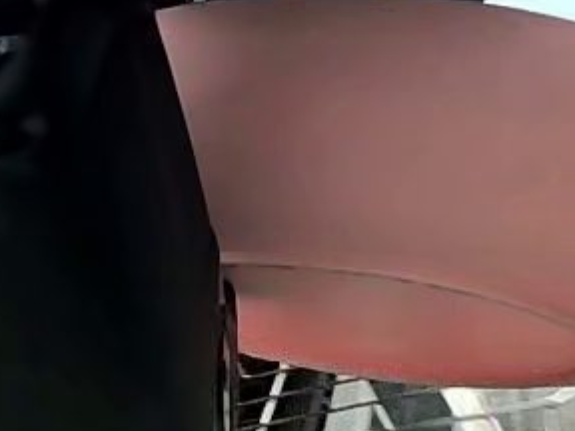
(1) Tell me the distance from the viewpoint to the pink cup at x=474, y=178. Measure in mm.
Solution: 91
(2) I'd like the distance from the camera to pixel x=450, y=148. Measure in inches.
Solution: 3.5
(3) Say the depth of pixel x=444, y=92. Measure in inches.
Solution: 3.4
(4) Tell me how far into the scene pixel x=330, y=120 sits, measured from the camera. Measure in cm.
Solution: 8.6
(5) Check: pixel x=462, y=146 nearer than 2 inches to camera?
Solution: no
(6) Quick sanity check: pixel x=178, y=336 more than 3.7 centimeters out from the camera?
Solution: yes
